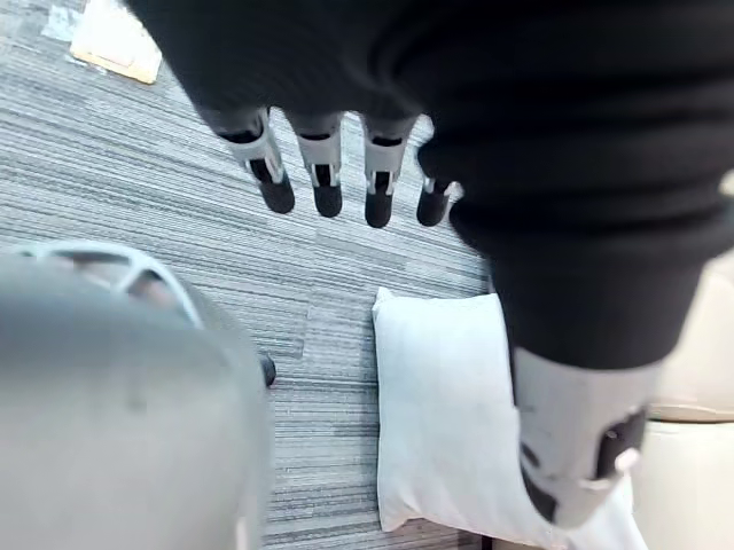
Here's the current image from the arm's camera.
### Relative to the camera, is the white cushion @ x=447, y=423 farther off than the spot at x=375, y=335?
no

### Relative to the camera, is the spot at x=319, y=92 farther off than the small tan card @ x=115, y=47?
no

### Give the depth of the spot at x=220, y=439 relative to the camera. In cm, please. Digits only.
12.0

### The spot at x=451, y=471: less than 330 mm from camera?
no

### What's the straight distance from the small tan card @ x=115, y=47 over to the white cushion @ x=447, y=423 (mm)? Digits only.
809

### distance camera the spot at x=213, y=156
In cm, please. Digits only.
60.1

